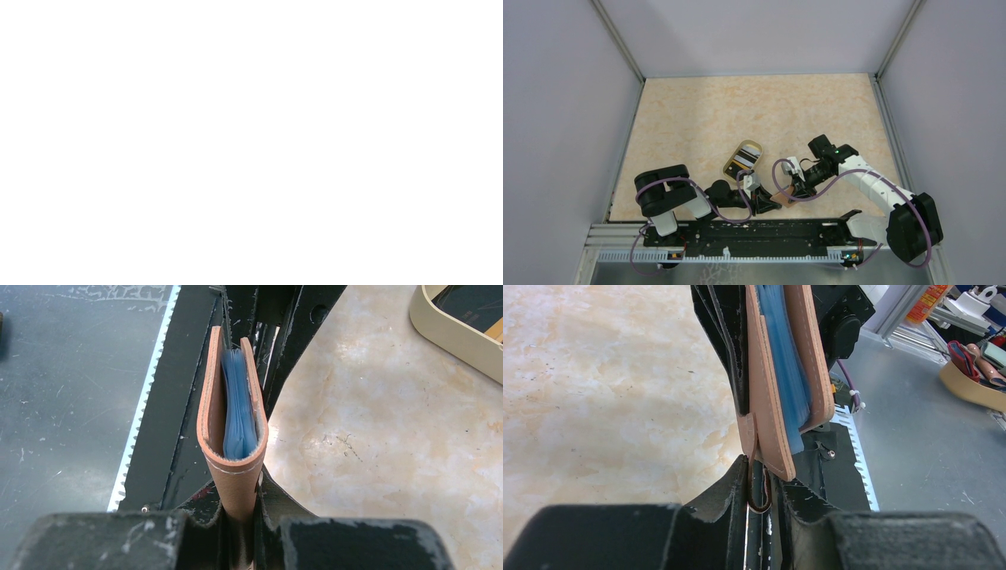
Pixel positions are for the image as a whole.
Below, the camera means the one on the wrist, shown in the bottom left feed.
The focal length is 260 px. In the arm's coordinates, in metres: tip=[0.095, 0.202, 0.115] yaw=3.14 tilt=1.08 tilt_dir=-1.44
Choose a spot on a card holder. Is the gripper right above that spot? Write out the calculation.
Card holder: at (234, 421)
Where the gripper would land: (273, 471)
Gap right in the image ≈ 0.013 m (as if seen from straight overhead; perspective puts the point's pixel left of the landing spot)
Gap up in the image ≈ 0.010 m
Image right, in the arm's axes = (cos(yaw), sin(yaw)) = (cos(3.14), sin(3.14)) = (-1.000, 0.002)
Image up, in the arm's axes = (-sin(yaw), cos(yaw)) = (-0.002, -1.000)
Move = gap right × image right + gap up × image up = 0.013 × (-1.000, 0.002) + 0.010 × (-0.002, -1.000) = (-0.013, -0.010) m
Target = tip + move = (0.095, 0.202) + (-0.013, -0.010) = (0.082, 0.192) m
Distance to move = √((-0.013)² + (-0.010)²) = 0.016 m
Lined up (within 0.02 m)? 0.016 < 0.02, so yes
